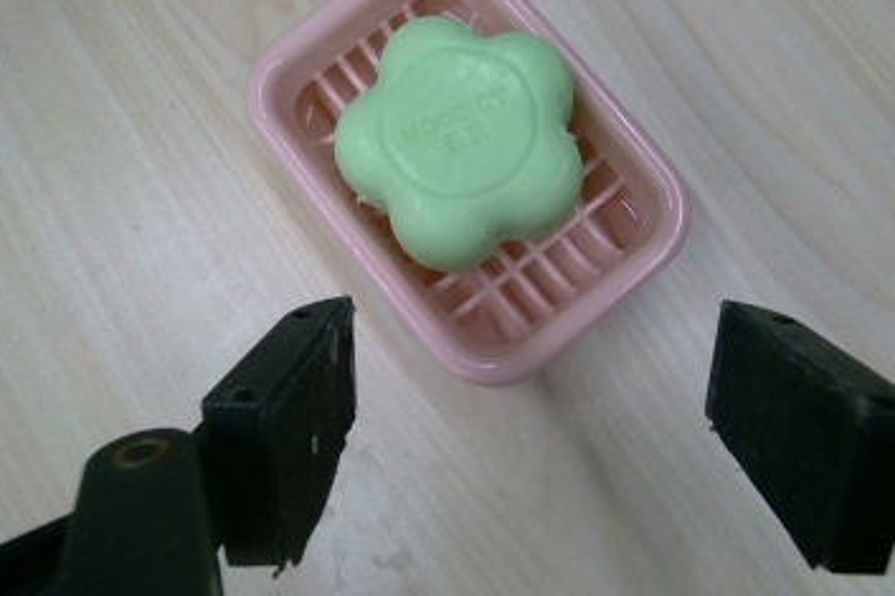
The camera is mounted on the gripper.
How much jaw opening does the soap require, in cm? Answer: 5.9 centimetres
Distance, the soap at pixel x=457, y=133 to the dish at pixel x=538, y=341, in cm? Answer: 5.8 centimetres
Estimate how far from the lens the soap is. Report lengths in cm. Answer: 13.5 centimetres
